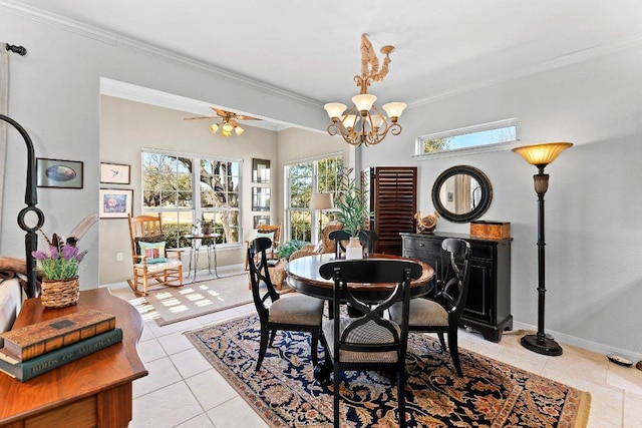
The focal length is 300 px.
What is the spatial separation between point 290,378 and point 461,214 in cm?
265

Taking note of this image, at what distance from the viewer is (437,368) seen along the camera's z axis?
7.92 ft

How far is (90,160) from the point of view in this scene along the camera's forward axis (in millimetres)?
2592

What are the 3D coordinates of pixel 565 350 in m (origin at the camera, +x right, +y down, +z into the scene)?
(2.26, 1.26, 2.80)

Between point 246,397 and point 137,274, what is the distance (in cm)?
331

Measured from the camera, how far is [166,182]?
5301 millimetres

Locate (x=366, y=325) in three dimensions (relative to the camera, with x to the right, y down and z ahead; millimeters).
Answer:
(298, 728, 1980)

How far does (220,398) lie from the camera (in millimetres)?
2068

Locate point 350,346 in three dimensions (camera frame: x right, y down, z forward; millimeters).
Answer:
(174, 778, 1779)

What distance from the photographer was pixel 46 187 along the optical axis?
7.88ft

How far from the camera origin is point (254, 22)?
2.39 metres

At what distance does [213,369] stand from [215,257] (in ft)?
11.0

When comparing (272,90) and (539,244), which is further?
(272,90)

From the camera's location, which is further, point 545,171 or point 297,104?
point 297,104

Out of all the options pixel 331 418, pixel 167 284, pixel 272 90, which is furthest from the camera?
pixel 167 284

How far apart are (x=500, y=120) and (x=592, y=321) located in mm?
2159

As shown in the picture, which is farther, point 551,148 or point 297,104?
point 297,104

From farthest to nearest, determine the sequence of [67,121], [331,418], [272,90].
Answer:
[272,90] → [67,121] → [331,418]

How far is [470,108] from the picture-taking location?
11.7 ft

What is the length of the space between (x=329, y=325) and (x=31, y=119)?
275 cm

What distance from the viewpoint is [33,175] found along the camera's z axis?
5.03 feet

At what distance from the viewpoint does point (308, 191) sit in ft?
20.2

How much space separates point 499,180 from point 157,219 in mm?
4888
